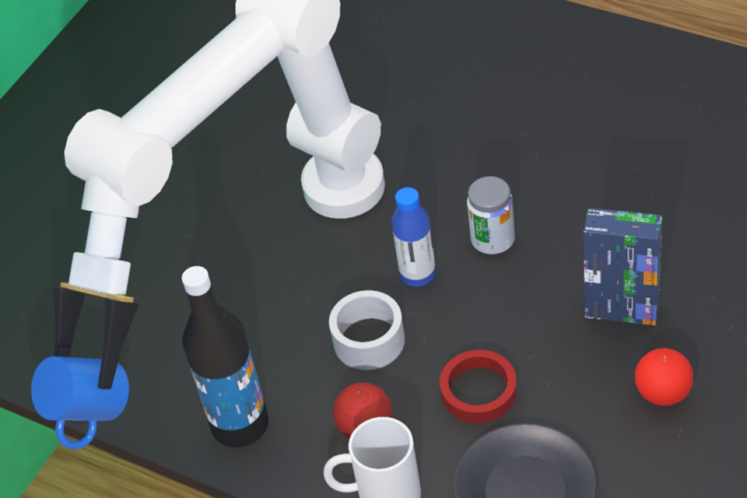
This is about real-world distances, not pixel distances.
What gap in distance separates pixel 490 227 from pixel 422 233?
106 mm

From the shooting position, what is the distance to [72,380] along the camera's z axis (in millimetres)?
1966

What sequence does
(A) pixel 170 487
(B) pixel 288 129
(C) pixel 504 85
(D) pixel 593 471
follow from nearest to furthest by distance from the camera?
(D) pixel 593 471
(B) pixel 288 129
(C) pixel 504 85
(A) pixel 170 487

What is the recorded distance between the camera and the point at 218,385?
6.527ft

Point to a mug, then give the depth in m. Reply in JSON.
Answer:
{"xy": [379, 453], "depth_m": 2.017}

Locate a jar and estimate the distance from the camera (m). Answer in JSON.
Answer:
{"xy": [491, 215], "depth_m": 2.188}

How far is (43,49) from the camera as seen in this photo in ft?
8.61

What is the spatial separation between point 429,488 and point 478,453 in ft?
0.24

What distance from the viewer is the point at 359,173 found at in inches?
90.89

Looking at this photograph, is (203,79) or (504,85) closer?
(203,79)

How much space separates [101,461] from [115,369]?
1049mm

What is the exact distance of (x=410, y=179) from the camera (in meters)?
2.36

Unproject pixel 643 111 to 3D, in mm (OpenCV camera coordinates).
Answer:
(395, -201, 2395)

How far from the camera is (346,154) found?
2.23 metres

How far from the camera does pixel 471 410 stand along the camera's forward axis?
2.06 meters

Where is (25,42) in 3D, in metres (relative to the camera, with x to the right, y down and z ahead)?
(-0.548, -0.325, 2.578)

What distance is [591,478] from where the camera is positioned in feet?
6.51

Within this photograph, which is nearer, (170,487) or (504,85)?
(504,85)

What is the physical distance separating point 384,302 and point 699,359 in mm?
415
